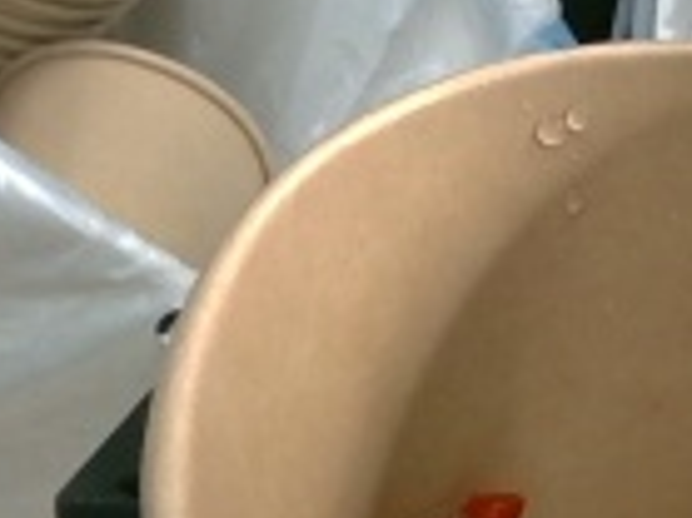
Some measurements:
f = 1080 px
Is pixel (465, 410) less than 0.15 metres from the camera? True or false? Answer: true
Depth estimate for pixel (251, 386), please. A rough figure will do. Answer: about 0.08 metres
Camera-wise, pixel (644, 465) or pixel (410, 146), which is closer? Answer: pixel (410, 146)
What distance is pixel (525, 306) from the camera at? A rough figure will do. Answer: about 0.11 metres
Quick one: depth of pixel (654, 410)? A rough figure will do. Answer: about 0.12 metres
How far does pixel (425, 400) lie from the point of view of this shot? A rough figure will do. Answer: about 0.11 metres
